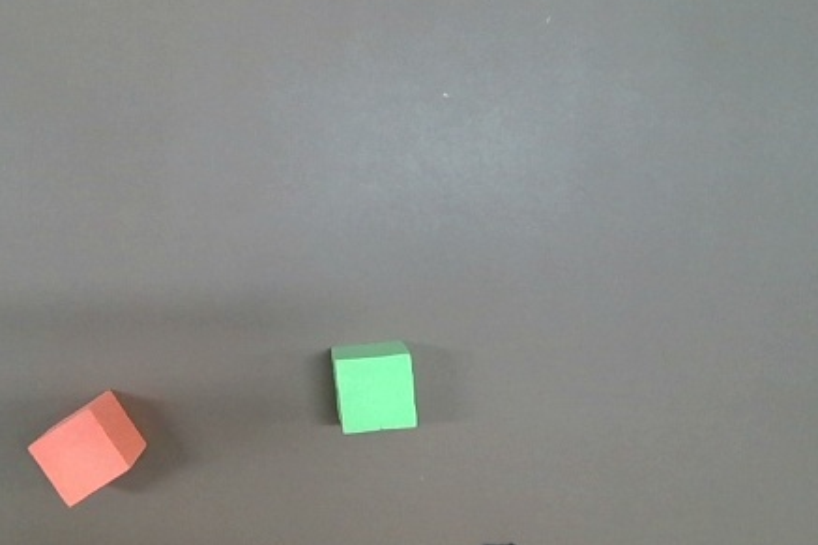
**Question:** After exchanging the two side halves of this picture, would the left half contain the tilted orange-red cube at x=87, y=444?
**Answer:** no

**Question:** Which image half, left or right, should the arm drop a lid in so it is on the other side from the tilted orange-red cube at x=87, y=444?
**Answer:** right

